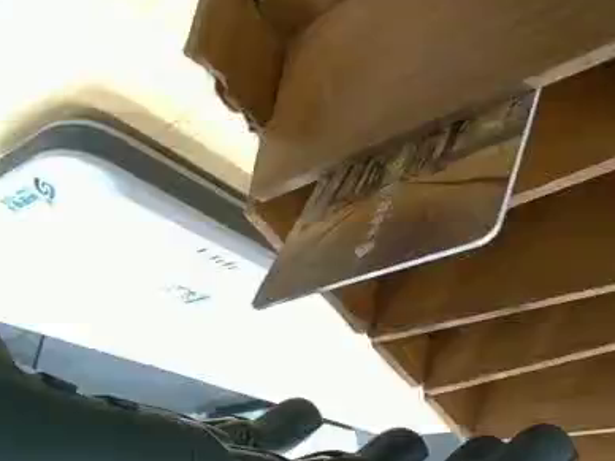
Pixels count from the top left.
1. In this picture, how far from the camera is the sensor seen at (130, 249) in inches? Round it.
13 inches.
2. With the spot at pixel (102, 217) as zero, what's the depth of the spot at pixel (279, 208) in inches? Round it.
-5 inches.
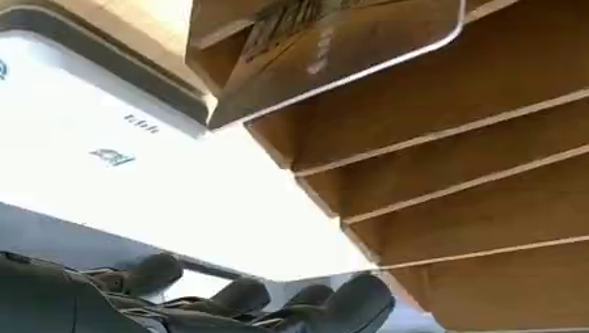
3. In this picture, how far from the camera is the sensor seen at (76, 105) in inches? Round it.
11 inches.
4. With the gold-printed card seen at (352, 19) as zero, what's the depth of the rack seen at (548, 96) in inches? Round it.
1 inch.
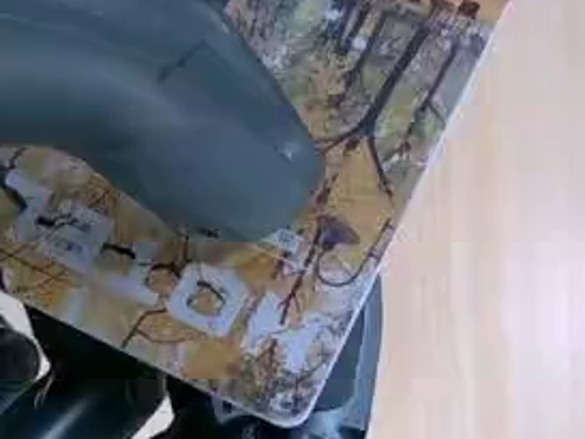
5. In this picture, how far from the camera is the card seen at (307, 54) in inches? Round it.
5 inches.
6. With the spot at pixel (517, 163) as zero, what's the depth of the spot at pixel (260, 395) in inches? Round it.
-12 inches.
